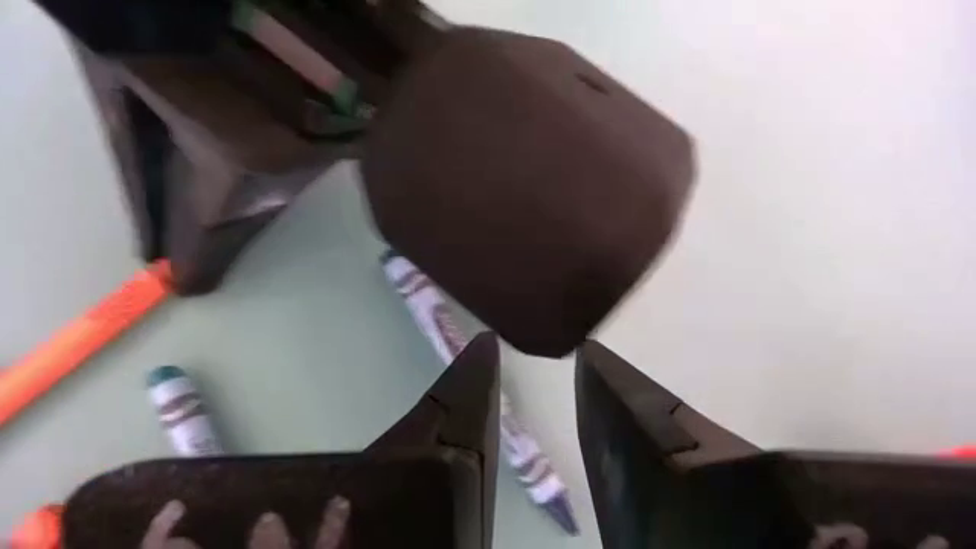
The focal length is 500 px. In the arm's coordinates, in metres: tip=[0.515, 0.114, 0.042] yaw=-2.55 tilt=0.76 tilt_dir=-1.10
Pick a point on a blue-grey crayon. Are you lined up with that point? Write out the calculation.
Blue-grey crayon: at (435, 321)
Spot straight below the gripper: (519, 386)
Offset right in the picture ≈ -0.024 m
Offset up in the picture ≈ 0.018 m
Picture right, in the arm's axes = (cos(yaw), sin(yaw)) = (cos(-2.55), sin(-2.55)) = (-0.830, -0.558)
Picture up, in the arm's axes = (-sin(yaw), cos(yaw)) = (0.558, -0.830)
Move = offset right × picture right + offset up × picture up = -0.024 × (-0.830, -0.558) + 0.018 × (0.558, -0.830) = (0.030, -0.002) m
Goal = tip + move = (0.515, 0.114) + (0.030, -0.002) = (0.545, 0.112) m
Distance to move = √(0.030² + (-0.002)²) = 0.030 m
Lined up (within 0.02 m)? 0.030 ≥ 0.02, so no
